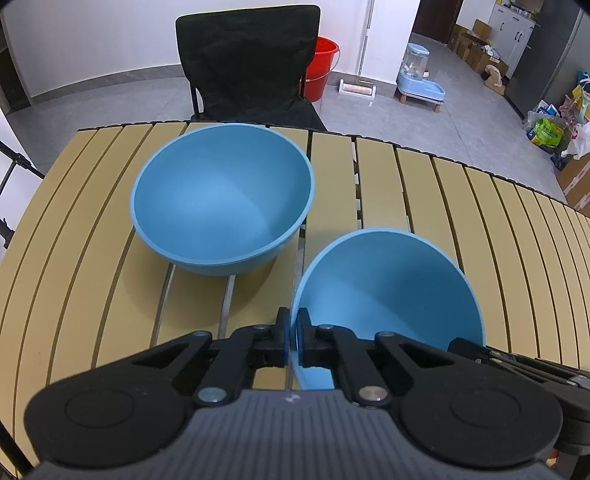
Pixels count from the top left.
<question>What's the depth of the slatted yellow table located at (406, 184) in this frame?
A: 32.0 centimeters
B: 57.0 centimeters</question>
<answer>A</answer>
<question>Is the point at (336, 274) nearer than 8 centimeters to the camera or not?
A: No
B: Yes</question>
<answer>A</answer>
<question>What's the camera's distance to the point at (434, 131)?
A: 124.5 centimeters
B: 262.1 centimeters
C: 551.4 centimeters
D: 1160.3 centimeters</question>
<answer>A</answer>
<question>What's the range from the camera to the point at (165, 51)?
A: 209.6 centimeters
B: 120.4 centimeters
C: 69.2 centimeters
D: 39.8 centimeters</question>
<answer>B</answer>
<question>What's the range from the camera to the point at (239, 316)?
A: 85.2 centimeters
B: 11.7 centimeters
C: 43.9 centimeters
D: 22.6 centimeters</question>
<answer>D</answer>
<question>how far away is the point at (290, 101) from the camera in this shot
A: 72.9 centimeters
B: 17.8 centimeters
C: 36.0 centimeters</question>
<answer>A</answer>
<question>Please tell me the depth of the point at (295, 102) as seen from the camera.
A: 39.9 centimeters
B: 21.4 centimeters
C: 74.3 centimeters</question>
<answer>C</answer>
<question>What is the distance between the slatted yellow table located at (406, 184) and the point at (434, 131), measured point to point?
A: 31.4 centimeters
B: 15.9 centimeters
C: 122.3 centimeters
D: 61.9 centimeters</question>
<answer>C</answer>
